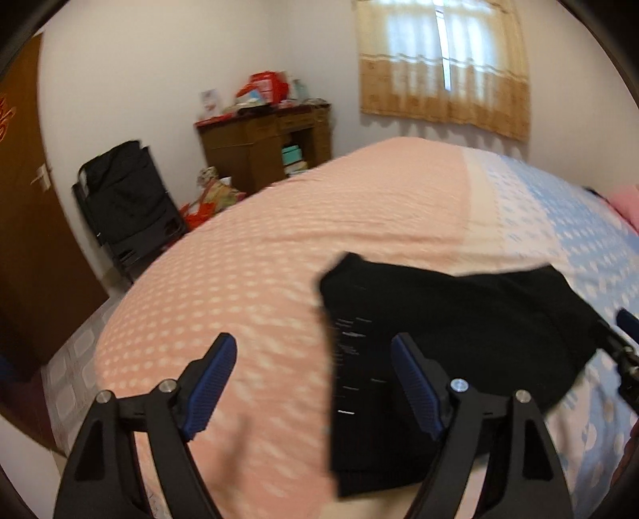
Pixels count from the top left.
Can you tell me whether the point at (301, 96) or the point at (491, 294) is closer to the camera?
point at (491, 294)
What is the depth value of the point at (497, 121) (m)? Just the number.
1.24
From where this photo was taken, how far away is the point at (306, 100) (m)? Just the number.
1.88
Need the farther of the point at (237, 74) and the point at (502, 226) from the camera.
point at (237, 74)
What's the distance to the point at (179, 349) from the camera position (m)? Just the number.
0.18
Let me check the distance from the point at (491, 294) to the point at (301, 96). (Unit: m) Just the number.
2.51
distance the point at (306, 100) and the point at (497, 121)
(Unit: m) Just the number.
1.71
